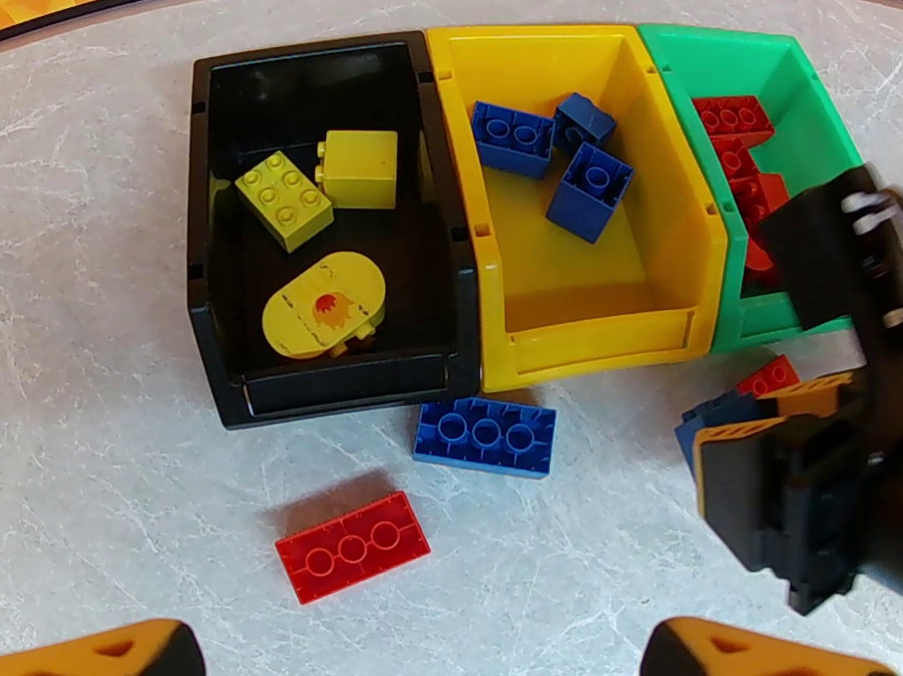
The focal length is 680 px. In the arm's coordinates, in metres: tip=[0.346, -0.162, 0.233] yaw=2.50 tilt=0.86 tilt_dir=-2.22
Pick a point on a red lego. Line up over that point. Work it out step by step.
Red lego: pixel (380, 537)
Spot straight below the gripper: (368, 588)
Offset right in the picture ≈ 0.006 m
Offset up in the picture ≈ 0.023 m
Picture right, in the arm's axes = (cos(yaw), sin(yaw)) = (cos(2.50), sin(2.50)) = (-0.801, 0.598)
Picture up, in the arm's axes = (-sin(yaw), cos(yaw)) = (-0.598, -0.801)
Move = offset right × picture right + offset up × picture up = 0.006 × (-0.801, 0.598) + 0.023 × (-0.598, -0.801) = (-0.019, -0.015) m
New position = tip + move = (0.346, -0.162) + (-0.019, -0.015) = (0.327, -0.177) m
Distance to move = √((-0.019)² + (-0.015)²) = 0.024 m
Lined up before the move (within 0.02 m)? 0.024 ≥ 0.02, so no
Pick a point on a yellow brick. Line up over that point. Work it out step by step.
Yellow brick: pixel (357, 162)
Spot straight below the gripper: (368, 588)
Offset right in the picture ≈ -0.006 m
Offset up in the picture ≈ 0.213 m
Picture right, in the arm's axes = (cos(yaw), sin(yaw)) = (cos(2.50), sin(2.50)) = (-0.801, 0.598)
Picture up, in the arm's axes = (-sin(yaw), cos(yaw)) = (-0.598, -0.801)
Move = offset right × picture right + offset up × picture up = -0.006 × (-0.801, 0.598) + 0.213 × (-0.598, -0.801) = (-0.123, -0.174) m
New position = tip + move = (0.346, -0.162) + (-0.123, -0.174) = (0.223, -0.336) m
Distance to move = √((-0.123)² + (-0.174)²) = 0.213 m
Lined up before the move (within 0.02 m)? 0.213 ≥ 0.02, so no
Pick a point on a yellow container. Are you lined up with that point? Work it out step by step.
Yellow container: pixel (633, 292)
Spot straight below the gripper: (368, 588)
Offset right in the picture ≈ 0.145 m
Offset up in the picture ≈ 0.150 m
Picture right, in the arm's axes = (cos(yaw), sin(yaw)) = (cos(2.50), sin(2.50)) = (-0.801, 0.598)
Picture up, in the arm's axes = (-sin(yaw), cos(yaw)) = (-0.598, -0.801)
Move = offset right × picture right + offset up × picture up = 0.145 × (-0.801, 0.598) + 0.150 × (-0.598, -0.801) = (-0.206, -0.033) m
New position = tip + move = (0.346, -0.162) + (-0.206, -0.033) = (0.140, -0.195) m
Distance to move = √((-0.206)² + (-0.033)²) = 0.209 m
Lined up (within 0.02 m)? 0.209 ≥ 0.02, so no
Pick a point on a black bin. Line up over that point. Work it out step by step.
Black bin: pixel (264, 101)
Spot straight below the gripper: (368, 588)
Offset right in the picture ≈ -0.056 m
Offset up in the picture ≈ 0.245 m
Picture right, in the arm's axes = (cos(yaw), sin(yaw)) = (cos(2.50), sin(2.50)) = (-0.801, 0.598)
Picture up, in the arm's axes = (-sin(yaw), cos(yaw)) = (-0.598, -0.801)
Move = offset right × picture right + offset up × picture up = -0.056 × (-0.801, 0.598) + 0.245 × (-0.598, -0.801) = (-0.102, -0.230) m
New position = tip + move = (0.346, -0.162) + (-0.102, -0.230) = (0.244, -0.392) m
Distance to move = √((-0.102)² + (-0.230)²) = 0.252 m
Lined up before the move (within 0.02 m)? 0.252 ≥ 0.02, so no
